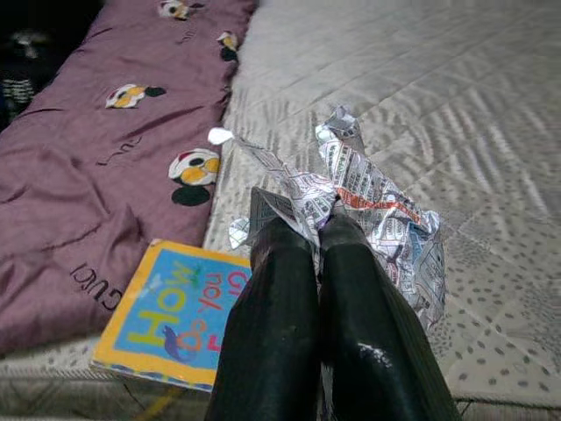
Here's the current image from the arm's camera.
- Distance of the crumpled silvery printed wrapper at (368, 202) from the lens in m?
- 0.12 m
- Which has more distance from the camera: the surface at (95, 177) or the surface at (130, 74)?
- the surface at (130, 74)
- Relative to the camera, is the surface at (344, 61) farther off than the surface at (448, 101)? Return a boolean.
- true
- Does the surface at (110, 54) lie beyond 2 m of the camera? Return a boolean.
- false
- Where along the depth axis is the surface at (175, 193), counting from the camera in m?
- 0.56 m
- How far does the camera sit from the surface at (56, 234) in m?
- 0.51 m
